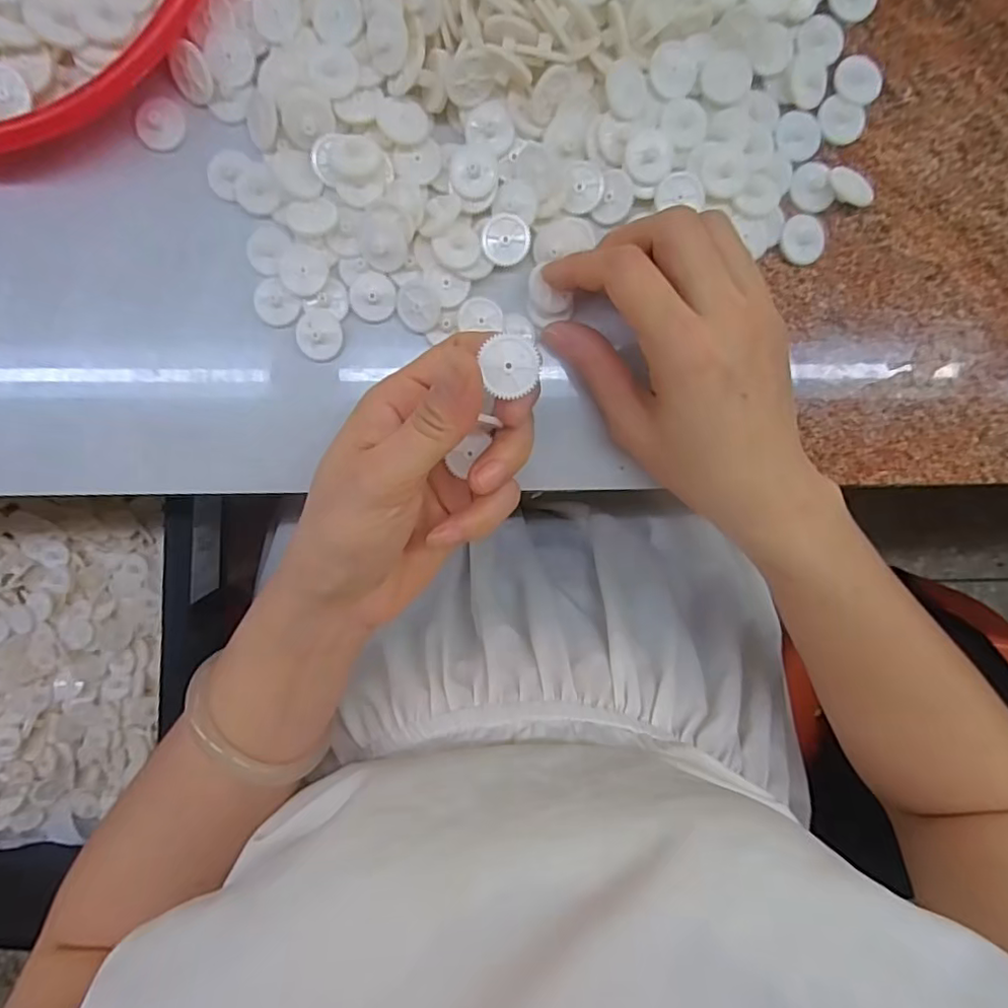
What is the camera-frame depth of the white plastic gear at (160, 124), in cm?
26.1
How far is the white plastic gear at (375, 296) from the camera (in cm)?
27.1
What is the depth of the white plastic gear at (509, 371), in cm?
20.2
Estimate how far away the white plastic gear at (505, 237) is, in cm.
26.6
